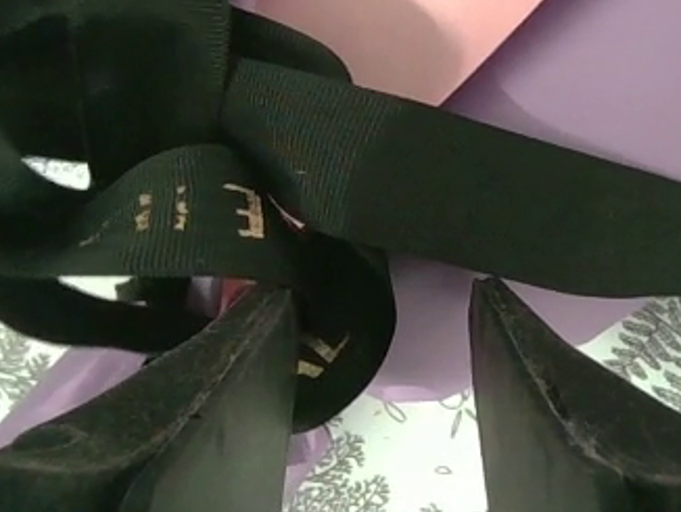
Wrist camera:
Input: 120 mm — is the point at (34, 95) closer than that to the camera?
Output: no
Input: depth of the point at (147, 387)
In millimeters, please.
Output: ~95 mm
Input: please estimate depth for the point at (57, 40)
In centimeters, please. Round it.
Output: ~15 cm
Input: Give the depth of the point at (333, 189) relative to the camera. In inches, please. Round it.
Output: ~5 in
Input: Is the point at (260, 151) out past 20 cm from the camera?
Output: no
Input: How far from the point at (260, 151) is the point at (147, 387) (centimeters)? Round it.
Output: ~6 cm
